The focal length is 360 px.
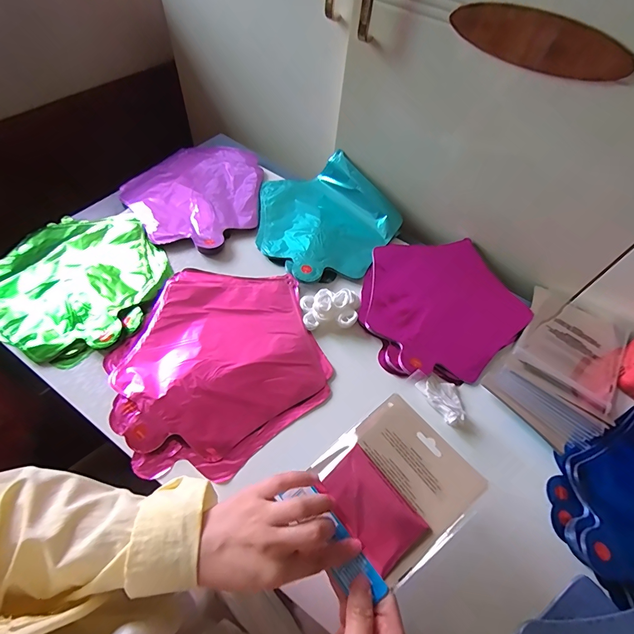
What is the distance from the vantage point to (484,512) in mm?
392

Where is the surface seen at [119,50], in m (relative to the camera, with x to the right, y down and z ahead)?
(-0.595, -0.803, 1.082)

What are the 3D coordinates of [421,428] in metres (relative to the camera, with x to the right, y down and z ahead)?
(0.101, 0.109, 0.350)

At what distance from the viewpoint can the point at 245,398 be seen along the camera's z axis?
0.42 m

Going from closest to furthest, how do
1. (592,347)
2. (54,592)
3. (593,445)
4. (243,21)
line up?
1. (54,592)
2. (593,445)
3. (592,347)
4. (243,21)

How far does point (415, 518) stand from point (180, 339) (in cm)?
32.5

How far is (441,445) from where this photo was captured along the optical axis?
336 millimetres

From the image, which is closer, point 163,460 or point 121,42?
point 163,460

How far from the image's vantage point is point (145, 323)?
0.46m

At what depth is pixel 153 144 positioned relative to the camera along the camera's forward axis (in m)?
1.00

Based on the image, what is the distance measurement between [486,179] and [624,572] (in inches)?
22.27

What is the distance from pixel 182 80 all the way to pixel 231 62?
0.556ft

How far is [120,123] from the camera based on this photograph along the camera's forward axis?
0.89m

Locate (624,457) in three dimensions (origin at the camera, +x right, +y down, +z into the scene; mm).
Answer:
(369, 168, 430)

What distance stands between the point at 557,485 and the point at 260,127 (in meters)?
1.26

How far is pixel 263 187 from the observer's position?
0.64 metres

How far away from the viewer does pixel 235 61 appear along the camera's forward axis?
1.04 metres

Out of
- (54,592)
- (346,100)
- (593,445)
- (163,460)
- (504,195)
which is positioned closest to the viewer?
(54,592)

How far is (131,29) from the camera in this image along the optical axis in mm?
1041

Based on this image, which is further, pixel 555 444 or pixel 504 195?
pixel 504 195

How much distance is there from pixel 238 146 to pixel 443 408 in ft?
2.10

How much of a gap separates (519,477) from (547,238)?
425 mm
